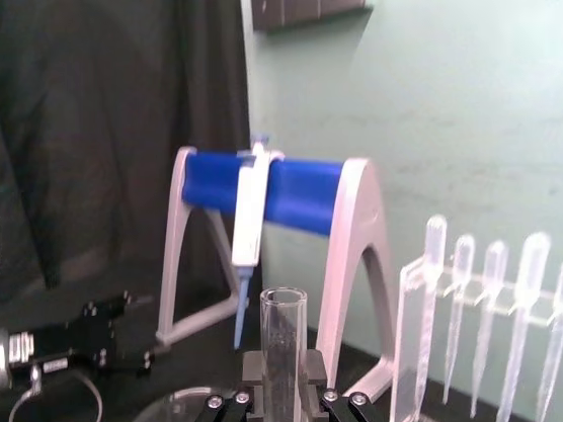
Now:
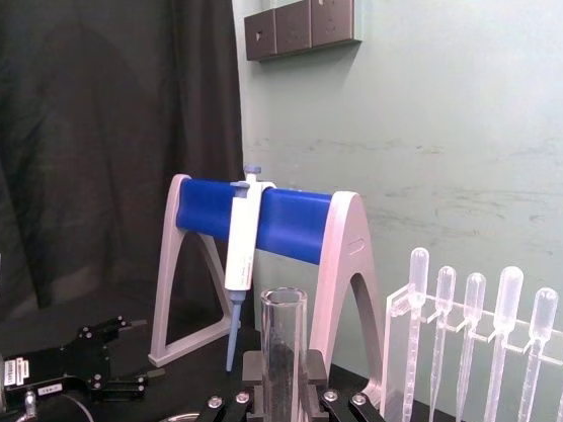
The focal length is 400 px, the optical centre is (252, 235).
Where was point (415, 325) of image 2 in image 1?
[430, 299]
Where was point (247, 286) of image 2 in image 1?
[255, 261]
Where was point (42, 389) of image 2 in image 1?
[47, 365]
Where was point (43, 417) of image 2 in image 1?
[51, 392]
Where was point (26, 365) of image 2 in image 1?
[31, 342]
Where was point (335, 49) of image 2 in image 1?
[345, 18]
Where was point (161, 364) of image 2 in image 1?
[169, 342]
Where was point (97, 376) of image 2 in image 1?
[103, 352]
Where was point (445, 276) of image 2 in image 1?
[463, 246]
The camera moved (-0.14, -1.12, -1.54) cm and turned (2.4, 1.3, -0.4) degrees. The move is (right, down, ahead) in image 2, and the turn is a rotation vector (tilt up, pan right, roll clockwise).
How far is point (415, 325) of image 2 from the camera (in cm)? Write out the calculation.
Match in image 1: (430, 299)
Lens distortion: small
Corrected for the turn = (430, 299) rotated by (-2.4, -1.3, 0.4) degrees = (420, 317)
Disparity in y = 317 - 325 = -8 px, too small to triangulate
Depth by eye ~ 35.8 cm
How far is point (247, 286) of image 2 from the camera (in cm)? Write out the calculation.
Match in image 1: (255, 261)
Lens distortion: small
Corrected for the turn = (255, 261) rotated by (-2.4, -1.3, 0.4) degrees = (246, 278)
Disparity in y = 278 - 286 = -8 px, too small to triangulate
Depth by eye ~ 44.7 cm
